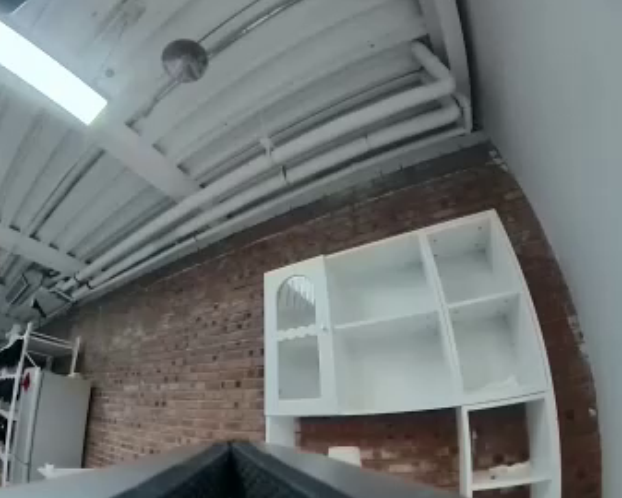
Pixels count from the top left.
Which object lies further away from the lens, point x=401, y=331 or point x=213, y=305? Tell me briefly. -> Point x=213, y=305, by depth.
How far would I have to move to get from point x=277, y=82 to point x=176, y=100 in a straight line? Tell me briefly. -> Straight line: 0.64 m.
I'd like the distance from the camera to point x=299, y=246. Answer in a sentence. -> I'd estimate 1.80 m.
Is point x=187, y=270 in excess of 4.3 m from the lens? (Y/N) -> N
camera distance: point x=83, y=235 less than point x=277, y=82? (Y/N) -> N
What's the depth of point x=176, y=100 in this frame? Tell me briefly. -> Approximately 1.59 m.
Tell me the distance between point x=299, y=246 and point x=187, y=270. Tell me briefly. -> ~1.05 m
